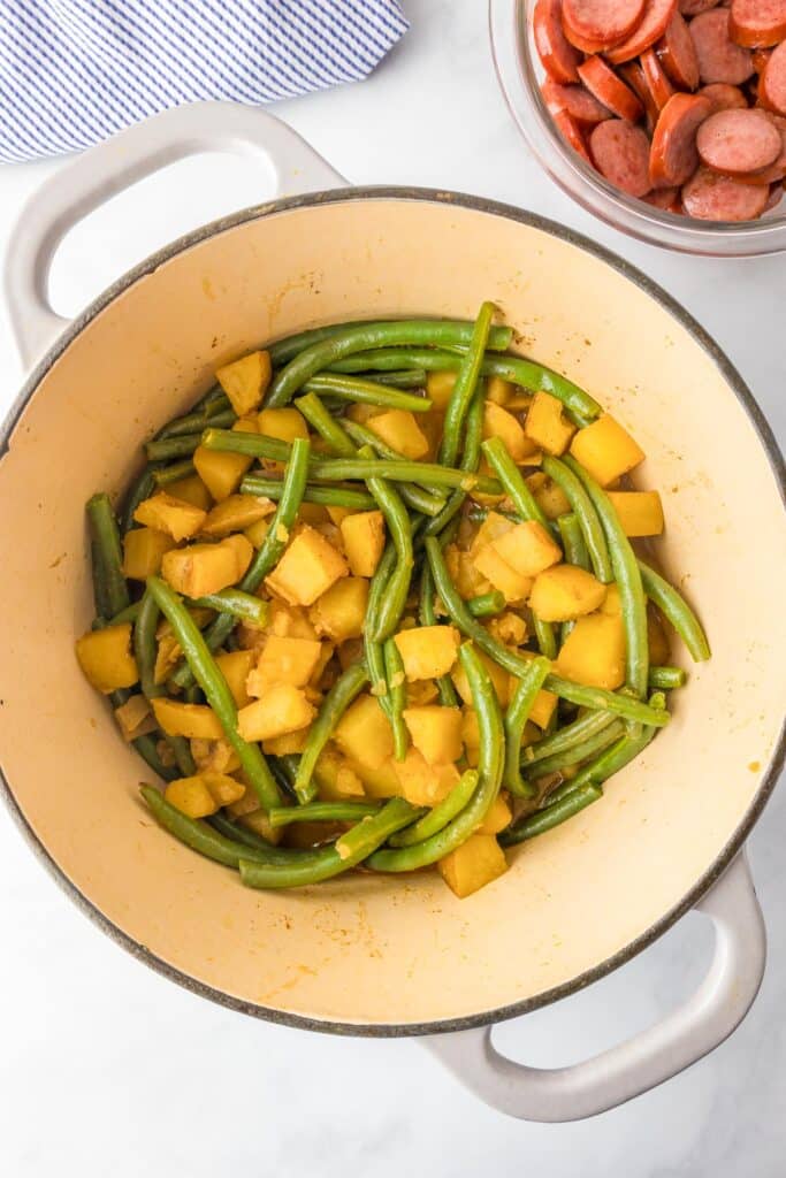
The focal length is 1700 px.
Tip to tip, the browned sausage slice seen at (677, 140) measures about 0.033 m.
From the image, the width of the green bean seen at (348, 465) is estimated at 0.009 m.
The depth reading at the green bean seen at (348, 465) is 0.584 m.
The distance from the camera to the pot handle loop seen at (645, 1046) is 0.543 m.
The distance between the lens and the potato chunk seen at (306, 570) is 0.572 m.
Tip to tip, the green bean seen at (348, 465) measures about 0.104 m.
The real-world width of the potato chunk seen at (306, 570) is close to 0.019 m.
